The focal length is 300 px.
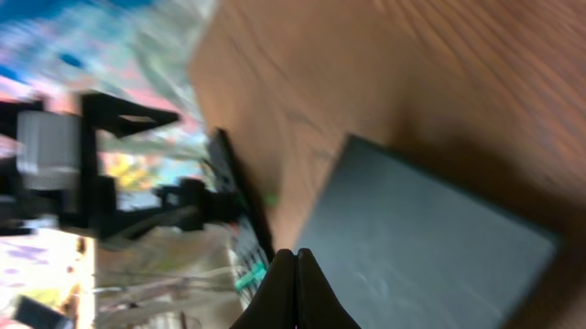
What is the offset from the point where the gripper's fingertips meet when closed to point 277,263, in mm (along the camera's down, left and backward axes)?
(-7, 3, 13)

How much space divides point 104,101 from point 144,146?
967mm

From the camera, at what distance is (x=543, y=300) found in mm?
262

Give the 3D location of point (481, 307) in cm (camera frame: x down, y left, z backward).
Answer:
(11.0, -14.5, -22.4)

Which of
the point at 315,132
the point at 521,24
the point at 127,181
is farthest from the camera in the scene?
the point at 127,181

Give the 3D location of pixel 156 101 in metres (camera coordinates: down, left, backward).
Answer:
(-0.212, 0.463, -1.021)

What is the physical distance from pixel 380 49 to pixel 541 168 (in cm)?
24.2

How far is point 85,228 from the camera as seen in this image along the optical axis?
0.808 ft

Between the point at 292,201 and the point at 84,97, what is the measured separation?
32.9cm

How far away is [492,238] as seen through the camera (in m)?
0.226

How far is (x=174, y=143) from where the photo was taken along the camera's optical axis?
1182mm

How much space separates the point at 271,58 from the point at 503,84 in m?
0.408

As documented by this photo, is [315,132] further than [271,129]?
No

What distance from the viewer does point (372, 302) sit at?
0.285 m

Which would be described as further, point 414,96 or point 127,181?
point 127,181

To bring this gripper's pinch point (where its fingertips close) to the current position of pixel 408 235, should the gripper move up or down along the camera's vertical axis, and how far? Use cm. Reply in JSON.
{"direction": "down", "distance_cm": 3.1}

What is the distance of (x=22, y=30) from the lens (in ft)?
2.381

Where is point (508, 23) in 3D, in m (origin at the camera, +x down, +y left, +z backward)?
(-0.147, -0.228, -0.308)

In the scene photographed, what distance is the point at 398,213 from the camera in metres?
0.279

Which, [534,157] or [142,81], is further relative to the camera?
[142,81]

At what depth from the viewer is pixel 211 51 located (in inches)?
31.10

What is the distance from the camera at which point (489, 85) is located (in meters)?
0.313

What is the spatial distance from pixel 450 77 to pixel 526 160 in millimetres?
121

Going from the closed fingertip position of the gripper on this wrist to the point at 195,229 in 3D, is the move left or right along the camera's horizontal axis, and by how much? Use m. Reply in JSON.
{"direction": "left", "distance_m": 0.156}

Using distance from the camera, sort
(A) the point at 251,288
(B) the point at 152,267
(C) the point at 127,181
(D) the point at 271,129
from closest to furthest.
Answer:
(A) the point at 251,288 < (D) the point at 271,129 < (C) the point at 127,181 < (B) the point at 152,267

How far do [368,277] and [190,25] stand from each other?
85.4cm

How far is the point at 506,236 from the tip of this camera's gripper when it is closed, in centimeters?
20.6
